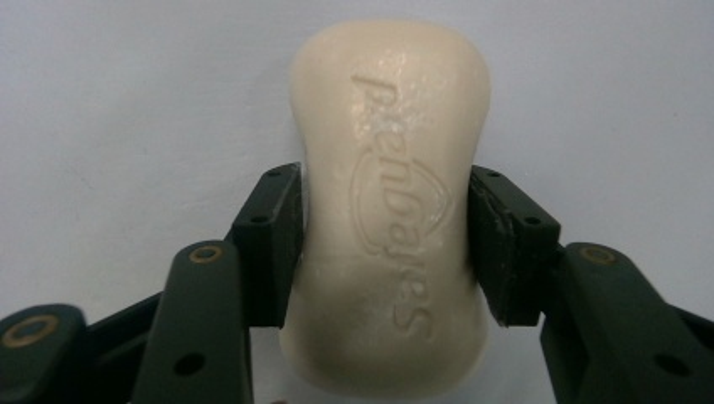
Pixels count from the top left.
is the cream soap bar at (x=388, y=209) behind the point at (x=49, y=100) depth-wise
no
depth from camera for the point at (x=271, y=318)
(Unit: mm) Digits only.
76
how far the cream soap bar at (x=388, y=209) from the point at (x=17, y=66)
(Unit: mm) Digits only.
123
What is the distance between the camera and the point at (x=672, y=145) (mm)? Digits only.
116
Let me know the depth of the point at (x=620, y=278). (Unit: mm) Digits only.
63
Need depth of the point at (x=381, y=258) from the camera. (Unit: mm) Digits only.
75
